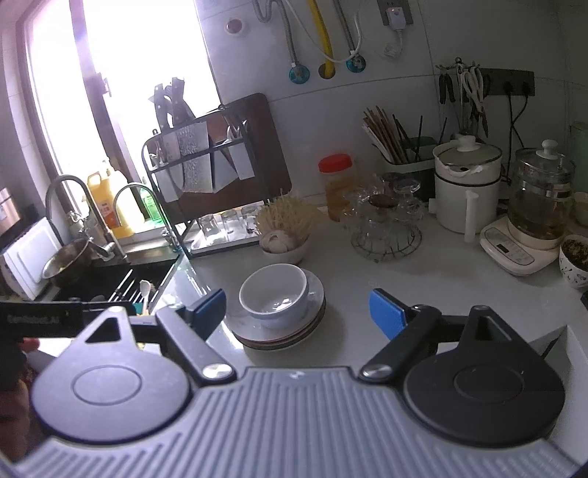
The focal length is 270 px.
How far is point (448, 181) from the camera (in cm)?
53.0
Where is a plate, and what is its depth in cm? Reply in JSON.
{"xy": [250, 329], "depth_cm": 45.6}
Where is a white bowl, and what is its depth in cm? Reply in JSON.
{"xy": [274, 294], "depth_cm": 49.8}
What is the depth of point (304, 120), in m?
0.722
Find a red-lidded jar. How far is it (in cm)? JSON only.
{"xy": [337, 171], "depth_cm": 70.2}
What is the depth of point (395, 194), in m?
0.564
